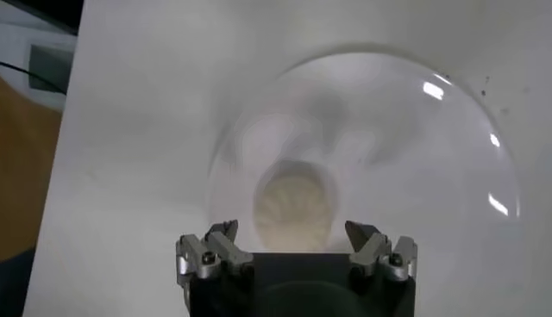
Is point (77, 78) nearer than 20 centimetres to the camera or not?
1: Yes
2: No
2: No
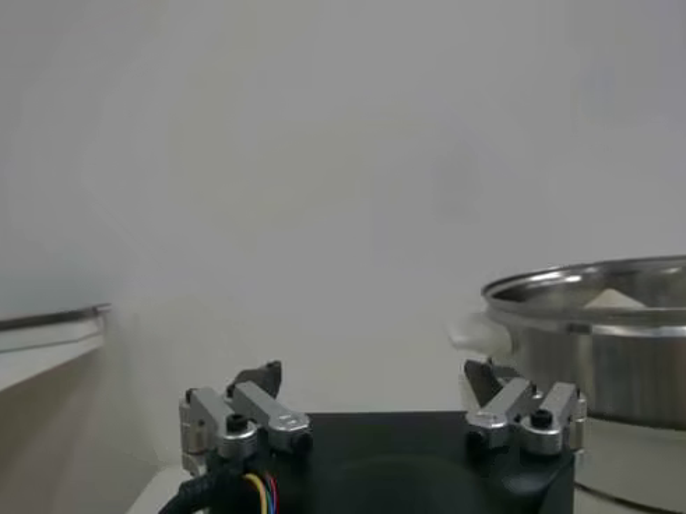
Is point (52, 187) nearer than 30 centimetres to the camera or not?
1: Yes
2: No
2: No
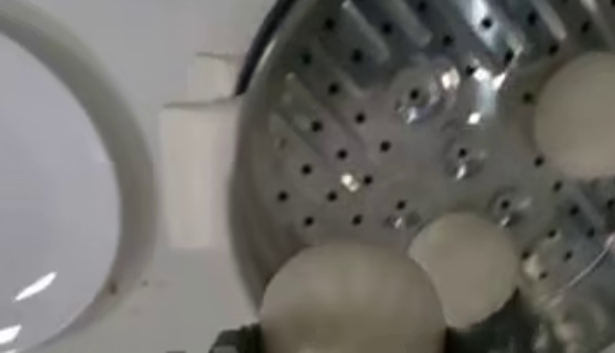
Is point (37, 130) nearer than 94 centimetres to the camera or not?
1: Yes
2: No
1: Yes
